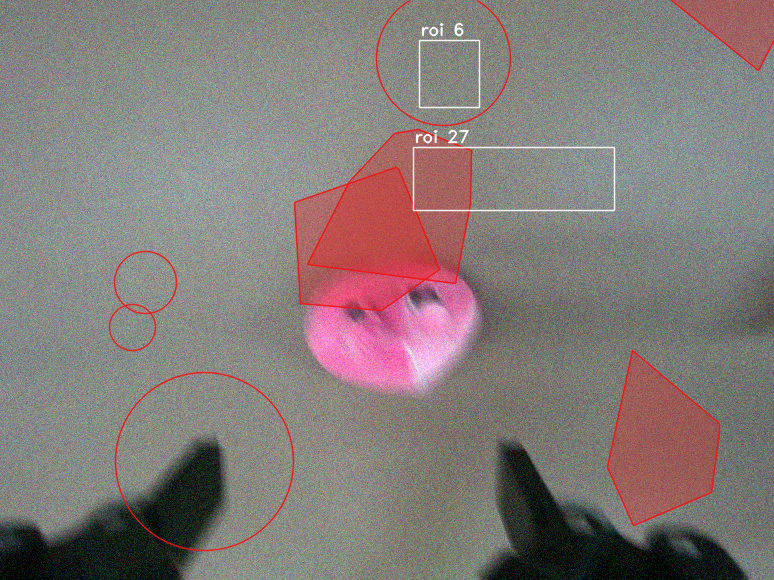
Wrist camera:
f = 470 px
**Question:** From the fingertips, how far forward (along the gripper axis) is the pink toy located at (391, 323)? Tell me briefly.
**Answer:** Approx. 11.3 inches.

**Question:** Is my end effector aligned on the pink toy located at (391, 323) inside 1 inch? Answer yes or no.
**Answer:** Yes.

